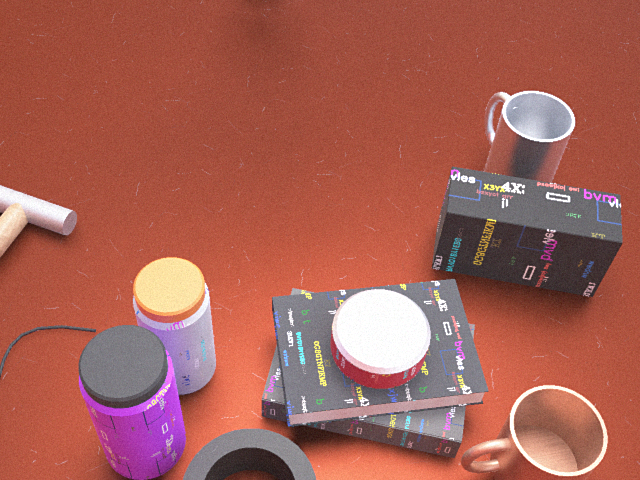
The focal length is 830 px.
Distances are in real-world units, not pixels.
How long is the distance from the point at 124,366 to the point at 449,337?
0.967ft

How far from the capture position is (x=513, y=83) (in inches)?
41.39

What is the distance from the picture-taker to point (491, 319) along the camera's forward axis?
83.3 centimetres

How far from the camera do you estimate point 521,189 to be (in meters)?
0.82

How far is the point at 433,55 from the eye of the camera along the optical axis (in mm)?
1077

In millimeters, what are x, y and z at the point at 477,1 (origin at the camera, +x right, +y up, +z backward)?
(219, 332, -1152)

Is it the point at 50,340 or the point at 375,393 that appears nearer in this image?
the point at 375,393

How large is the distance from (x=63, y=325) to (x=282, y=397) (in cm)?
23.3

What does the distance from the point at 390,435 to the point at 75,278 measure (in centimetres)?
35.4

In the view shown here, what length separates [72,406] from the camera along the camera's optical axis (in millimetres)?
754

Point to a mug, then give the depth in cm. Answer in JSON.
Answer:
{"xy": [531, 122], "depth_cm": 91.1}

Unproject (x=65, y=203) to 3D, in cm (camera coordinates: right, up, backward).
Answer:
(-27.6, 4.0, -89.7)

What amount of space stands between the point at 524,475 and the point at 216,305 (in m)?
0.33

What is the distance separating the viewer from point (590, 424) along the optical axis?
0.70m

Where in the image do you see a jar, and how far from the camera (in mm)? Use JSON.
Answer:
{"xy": [178, 318], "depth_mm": 664}

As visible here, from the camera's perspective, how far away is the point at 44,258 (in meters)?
0.85

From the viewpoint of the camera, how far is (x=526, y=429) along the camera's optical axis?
0.76 m

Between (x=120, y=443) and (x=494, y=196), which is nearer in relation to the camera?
(x=120, y=443)

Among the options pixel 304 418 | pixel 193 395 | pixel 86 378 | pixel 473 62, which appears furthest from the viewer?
pixel 473 62
